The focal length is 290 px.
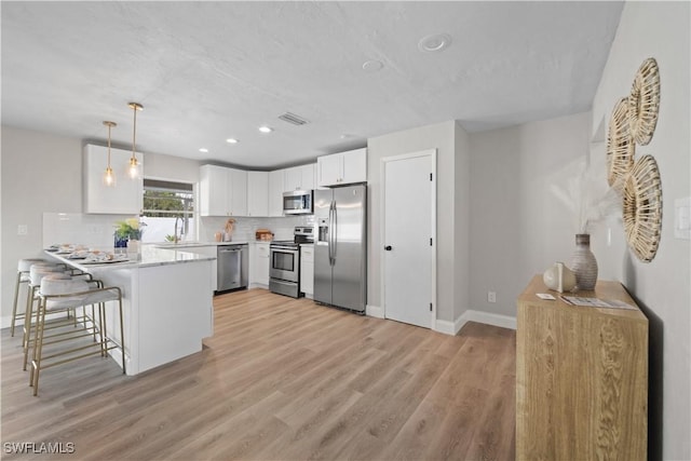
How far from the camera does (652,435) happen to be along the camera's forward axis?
116 cm

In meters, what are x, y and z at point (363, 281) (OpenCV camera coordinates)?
(0.24, 0.70, 3.99)

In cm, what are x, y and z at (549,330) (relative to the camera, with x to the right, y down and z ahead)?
(87, 43, 124)

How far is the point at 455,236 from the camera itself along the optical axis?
3309 mm

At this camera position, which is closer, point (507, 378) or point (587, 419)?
point (587, 419)

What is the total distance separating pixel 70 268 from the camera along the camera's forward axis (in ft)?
11.3

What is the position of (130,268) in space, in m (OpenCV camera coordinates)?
(-1.74, 0.31, 2.36)

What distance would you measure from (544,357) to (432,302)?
2219 millimetres

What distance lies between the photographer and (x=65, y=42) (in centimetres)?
191

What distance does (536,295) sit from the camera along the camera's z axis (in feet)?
4.72

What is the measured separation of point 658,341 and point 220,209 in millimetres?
5642

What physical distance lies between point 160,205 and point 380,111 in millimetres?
4208

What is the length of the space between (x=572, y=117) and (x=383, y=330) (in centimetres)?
312

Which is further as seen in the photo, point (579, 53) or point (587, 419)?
point (579, 53)

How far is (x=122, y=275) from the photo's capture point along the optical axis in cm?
260

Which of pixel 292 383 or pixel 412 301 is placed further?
pixel 412 301

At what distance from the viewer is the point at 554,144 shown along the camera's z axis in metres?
3.22

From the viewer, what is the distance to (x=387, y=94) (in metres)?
2.67

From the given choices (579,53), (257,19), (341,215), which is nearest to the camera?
(257,19)

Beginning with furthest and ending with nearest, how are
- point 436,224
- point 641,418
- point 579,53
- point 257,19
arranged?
point 436,224, point 579,53, point 257,19, point 641,418

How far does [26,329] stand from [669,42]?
179 inches

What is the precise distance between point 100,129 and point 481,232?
4.95 meters

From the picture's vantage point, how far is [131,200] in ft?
14.3
